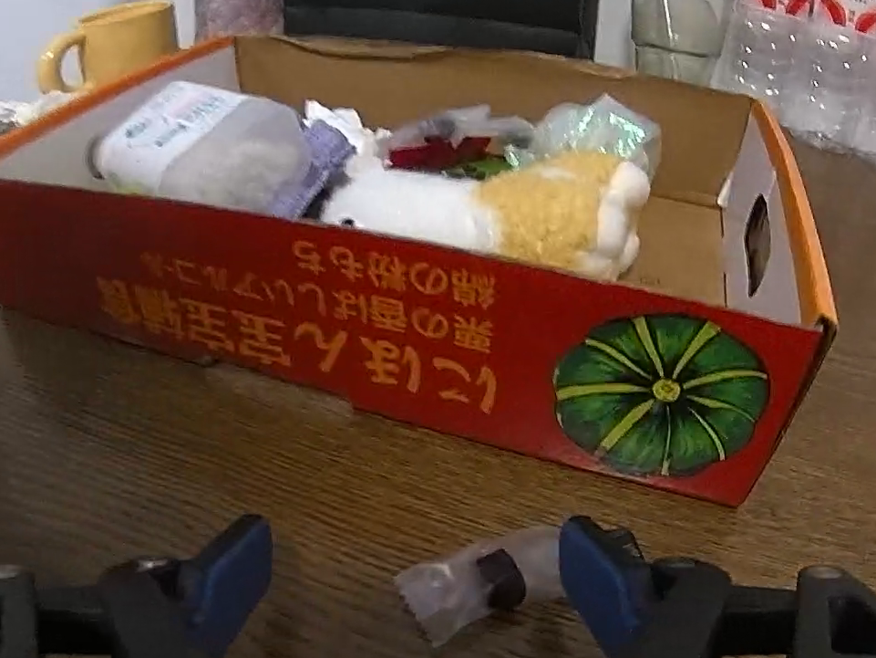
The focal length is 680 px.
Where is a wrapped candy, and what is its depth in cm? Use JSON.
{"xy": [479, 584], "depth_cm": 16.1}
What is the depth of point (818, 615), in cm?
7.2
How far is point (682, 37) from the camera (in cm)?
46.8
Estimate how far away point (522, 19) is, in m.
0.457
